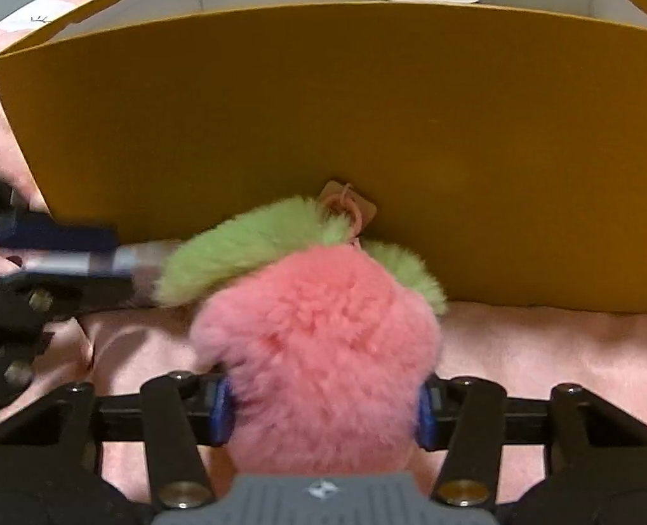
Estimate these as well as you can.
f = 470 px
Query: Distance of the spot at pixel [73, 181] from the lens? Reply in plain English.
Result: From the viewpoint of this photo, the spot at pixel [73, 181] is 18.2cm away.
Query: Between the spot at pixel [415, 43] and the spot at pixel [510, 158], what's the distance? Reply in plain English.
Result: As the crow flies, the spot at pixel [415, 43] to the spot at pixel [510, 158] is 4.6cm.
Query: I'd like the distance from the camera to the spot at pixel [556, 264]. Reply in plain English.
Result: Measured from the camera, the spot at pixel [556, 264] is 15.9cm away.
Query: What depth would a depth sensor at the camera report for the spot at pixel [411, 296]? Reply in plain English.
Result: The camera's distance to the spot at pixel [411, 296] comes out to 11.8cm.
